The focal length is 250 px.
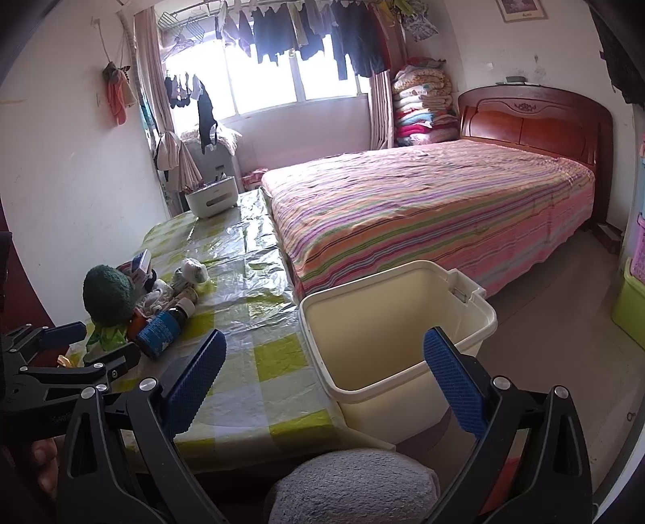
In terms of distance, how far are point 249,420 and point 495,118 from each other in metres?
2.590

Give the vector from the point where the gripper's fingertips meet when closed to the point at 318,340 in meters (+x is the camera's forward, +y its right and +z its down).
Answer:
(0.214, -0.009, 0.072)

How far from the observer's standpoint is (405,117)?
7.811 feet

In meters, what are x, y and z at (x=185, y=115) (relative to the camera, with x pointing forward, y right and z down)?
(1.778, -1.324, -1.417)

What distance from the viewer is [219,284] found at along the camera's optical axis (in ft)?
1.396

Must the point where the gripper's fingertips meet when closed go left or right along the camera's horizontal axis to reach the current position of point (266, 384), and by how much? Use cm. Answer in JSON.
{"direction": "left", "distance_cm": 6.0}

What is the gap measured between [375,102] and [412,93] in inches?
20.91

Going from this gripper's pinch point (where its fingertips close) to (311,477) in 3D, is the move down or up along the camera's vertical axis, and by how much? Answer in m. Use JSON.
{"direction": "down", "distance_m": 0.117}

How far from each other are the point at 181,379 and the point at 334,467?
0.138m

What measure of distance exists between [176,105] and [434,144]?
219.5 cm

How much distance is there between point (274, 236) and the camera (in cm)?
57.8

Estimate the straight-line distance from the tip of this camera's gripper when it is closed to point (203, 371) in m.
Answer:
0.067

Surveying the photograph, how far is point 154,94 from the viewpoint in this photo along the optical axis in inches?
47.96

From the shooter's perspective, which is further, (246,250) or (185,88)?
(185,88)

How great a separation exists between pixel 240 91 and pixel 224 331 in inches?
114.39

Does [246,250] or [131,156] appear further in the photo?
[131,156]

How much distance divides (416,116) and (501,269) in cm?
226.9

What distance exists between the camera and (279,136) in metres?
2.579

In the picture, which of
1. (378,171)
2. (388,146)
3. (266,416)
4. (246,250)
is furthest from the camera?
(388,146)

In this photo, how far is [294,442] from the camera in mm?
177

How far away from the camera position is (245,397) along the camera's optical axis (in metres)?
0.217

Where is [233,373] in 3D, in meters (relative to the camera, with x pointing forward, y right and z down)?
(0.247, -0.103, 0.123)

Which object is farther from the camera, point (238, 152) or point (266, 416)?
point (238, 152)

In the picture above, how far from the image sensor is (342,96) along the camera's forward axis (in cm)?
253.7

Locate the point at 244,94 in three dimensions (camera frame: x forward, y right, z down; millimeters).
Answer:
(2231, -912, -1927)

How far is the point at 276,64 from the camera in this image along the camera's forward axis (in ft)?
6.406

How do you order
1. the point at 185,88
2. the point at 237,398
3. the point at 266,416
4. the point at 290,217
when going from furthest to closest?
1. the point at 185,88
2. the point at 290,217
3. the point at 237,398
4. the point at 266,416
